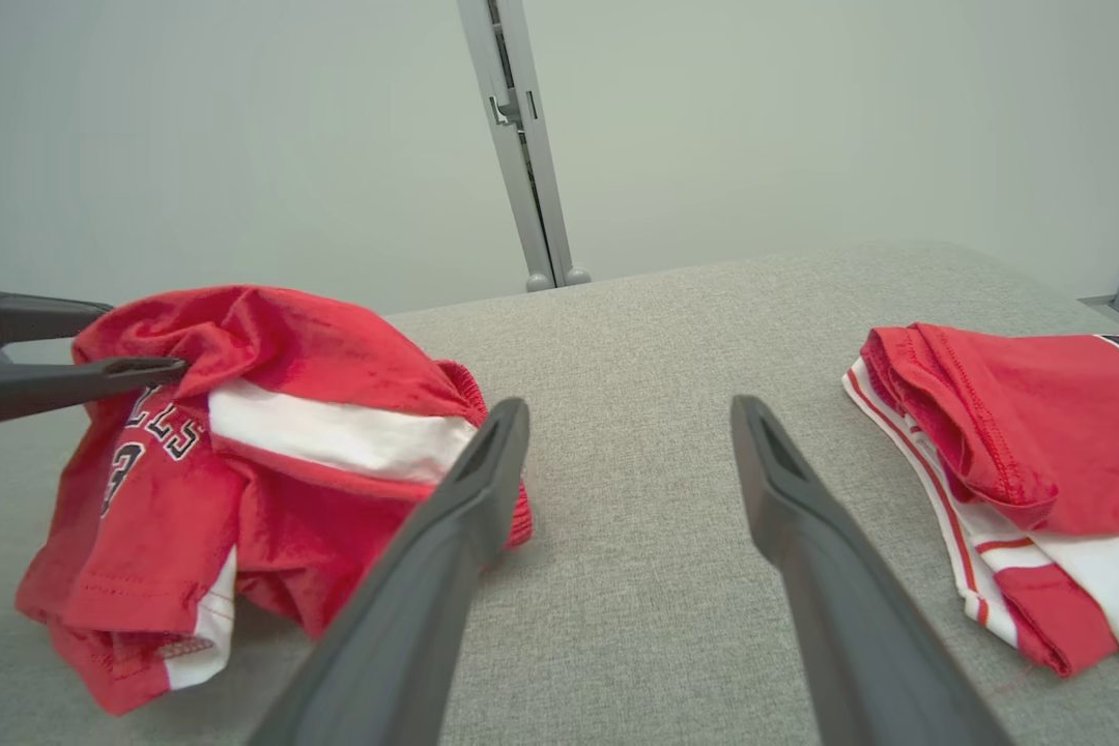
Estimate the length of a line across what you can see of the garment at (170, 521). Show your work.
Real size ≈ 18.3 cm
Endpoints: (65, 659), (341, 301)
Size in the image = √((341 − 65)² + (659 − 301)²) = 452 px
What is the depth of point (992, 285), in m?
0.40
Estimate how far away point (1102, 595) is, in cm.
18.6
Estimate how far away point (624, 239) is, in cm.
81.6
